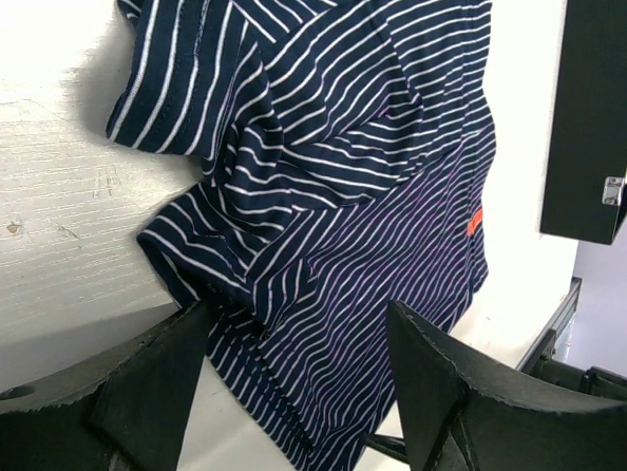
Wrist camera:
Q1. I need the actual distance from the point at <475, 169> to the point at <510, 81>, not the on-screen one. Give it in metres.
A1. approximately 0.094m

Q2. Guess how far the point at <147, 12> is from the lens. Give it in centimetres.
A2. approximately 11.0cm

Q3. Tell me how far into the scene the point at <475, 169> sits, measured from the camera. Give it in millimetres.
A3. approximately 295mm

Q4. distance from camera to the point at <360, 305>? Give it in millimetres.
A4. approximately 223mm

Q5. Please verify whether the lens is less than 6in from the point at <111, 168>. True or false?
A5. true

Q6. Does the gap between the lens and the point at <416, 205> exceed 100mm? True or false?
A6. true

